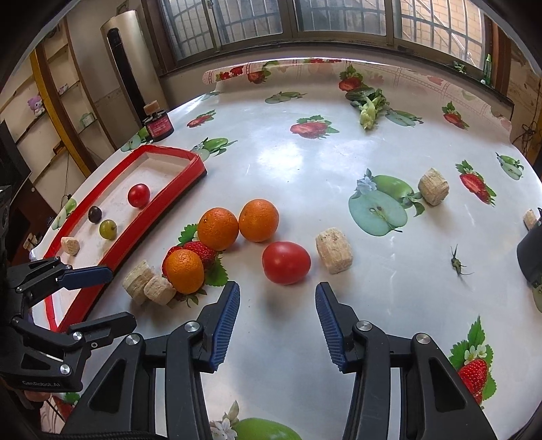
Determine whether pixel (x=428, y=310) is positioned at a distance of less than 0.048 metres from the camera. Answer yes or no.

no

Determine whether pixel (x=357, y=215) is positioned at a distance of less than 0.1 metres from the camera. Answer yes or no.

no

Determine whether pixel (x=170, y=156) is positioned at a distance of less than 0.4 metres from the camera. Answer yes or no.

yes

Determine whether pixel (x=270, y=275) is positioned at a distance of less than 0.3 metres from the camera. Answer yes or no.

yes

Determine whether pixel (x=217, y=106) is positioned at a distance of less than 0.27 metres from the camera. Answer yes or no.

no

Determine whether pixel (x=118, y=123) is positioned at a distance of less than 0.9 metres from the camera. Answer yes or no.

no

